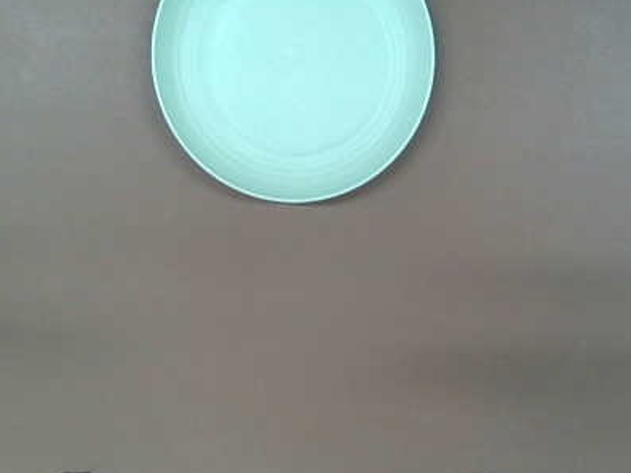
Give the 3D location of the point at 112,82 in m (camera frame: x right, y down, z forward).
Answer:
(-0.172, -0.131, 0.533)

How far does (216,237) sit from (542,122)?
0.300m

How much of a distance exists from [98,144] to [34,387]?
241 millimetres

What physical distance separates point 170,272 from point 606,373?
416 mm

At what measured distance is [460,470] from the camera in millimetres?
590

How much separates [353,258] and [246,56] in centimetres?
19.5

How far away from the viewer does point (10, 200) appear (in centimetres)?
55.3

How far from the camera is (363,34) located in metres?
0.518

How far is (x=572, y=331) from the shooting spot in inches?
22.16

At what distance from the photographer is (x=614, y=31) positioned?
51.6cm

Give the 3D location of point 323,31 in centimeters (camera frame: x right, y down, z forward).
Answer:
(0.7, -16.9, 51.8)

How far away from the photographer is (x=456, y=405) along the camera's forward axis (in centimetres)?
57.8

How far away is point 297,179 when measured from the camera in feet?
1.753

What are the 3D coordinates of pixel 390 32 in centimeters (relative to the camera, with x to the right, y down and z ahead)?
(6.2, -16.7, 51.5)

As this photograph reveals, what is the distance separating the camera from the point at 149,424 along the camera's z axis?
58.9 centimetres

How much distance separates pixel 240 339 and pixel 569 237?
31.2cm

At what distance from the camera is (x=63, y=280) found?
565 millimetres

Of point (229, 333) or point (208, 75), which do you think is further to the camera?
point (229, 333)

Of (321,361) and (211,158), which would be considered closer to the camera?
(211,158)

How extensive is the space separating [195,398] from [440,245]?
0.270m

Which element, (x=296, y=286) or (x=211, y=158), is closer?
(x=211, y=158)
